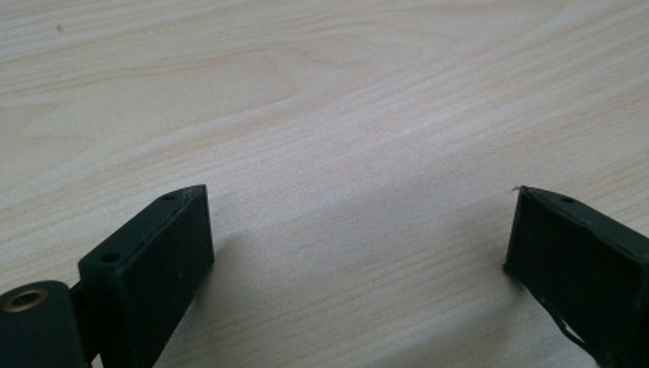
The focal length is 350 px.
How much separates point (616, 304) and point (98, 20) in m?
0.203

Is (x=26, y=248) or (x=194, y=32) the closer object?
(x=26, y=248)

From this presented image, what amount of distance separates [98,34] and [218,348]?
141 mm

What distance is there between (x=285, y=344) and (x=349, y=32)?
0.123 meters

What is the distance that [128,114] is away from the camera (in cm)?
13.0

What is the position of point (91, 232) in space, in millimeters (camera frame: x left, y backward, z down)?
(73, -109, 15)

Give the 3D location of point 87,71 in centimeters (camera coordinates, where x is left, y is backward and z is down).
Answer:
(9.6, -14.1, -4.6)

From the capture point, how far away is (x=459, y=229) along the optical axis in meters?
0.106

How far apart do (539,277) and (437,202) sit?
0.126 ft

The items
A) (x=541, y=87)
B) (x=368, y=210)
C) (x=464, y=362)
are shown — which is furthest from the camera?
(x=541, y=87)

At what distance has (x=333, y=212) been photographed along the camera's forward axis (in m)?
0.110

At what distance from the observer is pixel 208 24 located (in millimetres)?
152

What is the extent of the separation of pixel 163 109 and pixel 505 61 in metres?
0.135

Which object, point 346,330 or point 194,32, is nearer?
point 346,330

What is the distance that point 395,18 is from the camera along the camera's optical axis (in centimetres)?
15.2

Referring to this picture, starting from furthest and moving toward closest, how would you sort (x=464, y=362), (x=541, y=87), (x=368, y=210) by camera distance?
(x=541, y=87) → (x=368, y=210) → (x=464, y=362)

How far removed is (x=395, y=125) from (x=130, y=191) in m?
0.093

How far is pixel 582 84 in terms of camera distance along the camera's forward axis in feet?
0.433

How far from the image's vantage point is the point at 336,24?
15.0 cm

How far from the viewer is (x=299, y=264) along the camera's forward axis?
103 millimetres

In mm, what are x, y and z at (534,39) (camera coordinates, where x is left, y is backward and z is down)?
(-88, -144, -61)

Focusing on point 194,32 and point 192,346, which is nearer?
point 192,346

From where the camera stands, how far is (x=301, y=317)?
9.6cm
